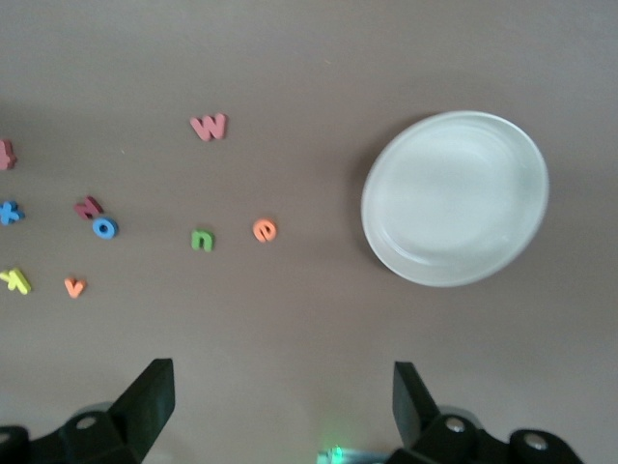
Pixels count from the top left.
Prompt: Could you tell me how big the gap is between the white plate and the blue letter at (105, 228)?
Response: 11 inches

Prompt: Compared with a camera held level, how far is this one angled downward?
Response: 67°

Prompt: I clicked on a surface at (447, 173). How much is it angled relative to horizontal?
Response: 0°

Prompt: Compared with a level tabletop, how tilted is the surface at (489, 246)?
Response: 24°

